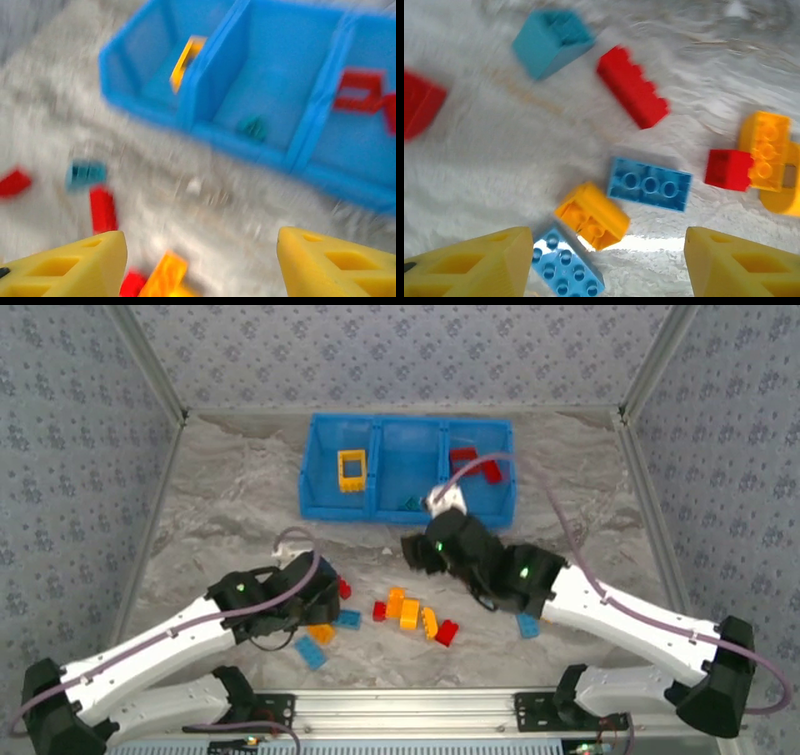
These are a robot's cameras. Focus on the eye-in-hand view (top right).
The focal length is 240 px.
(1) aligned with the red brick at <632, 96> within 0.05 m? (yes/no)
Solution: Yes.
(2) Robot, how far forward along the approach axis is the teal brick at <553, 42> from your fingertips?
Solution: Something like 0.108 m.
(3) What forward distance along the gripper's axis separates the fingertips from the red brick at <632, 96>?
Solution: Close to 0.108 m.
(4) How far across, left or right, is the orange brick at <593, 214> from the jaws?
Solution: Should be 0.010 m left.
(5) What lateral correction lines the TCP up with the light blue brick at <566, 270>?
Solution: Best guess: 0.032 m left.
